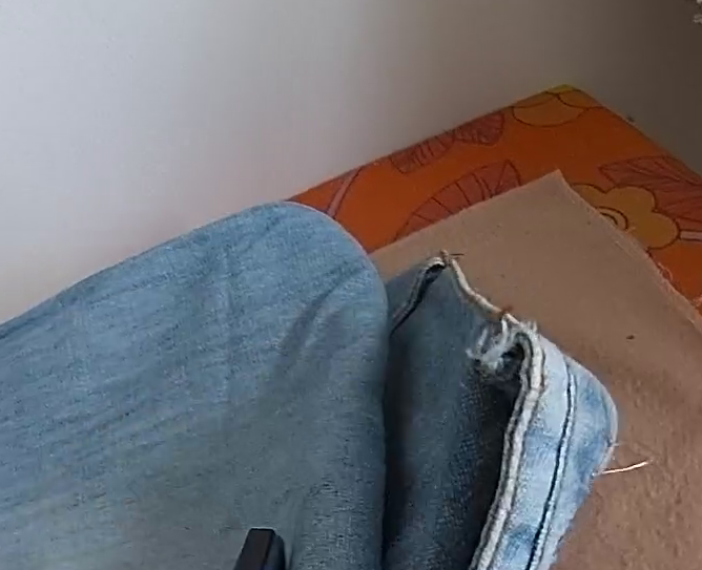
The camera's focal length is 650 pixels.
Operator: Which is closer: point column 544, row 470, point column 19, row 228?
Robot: point column 544, row 470
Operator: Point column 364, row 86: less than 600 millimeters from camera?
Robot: yes
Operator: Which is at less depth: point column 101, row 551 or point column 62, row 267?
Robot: point column 101, row 551
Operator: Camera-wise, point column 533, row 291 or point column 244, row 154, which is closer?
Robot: point column 533, row 291
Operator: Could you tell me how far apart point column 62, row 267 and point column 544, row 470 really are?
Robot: 339 millimeters
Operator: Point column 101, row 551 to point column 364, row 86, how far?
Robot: 269 millimeters
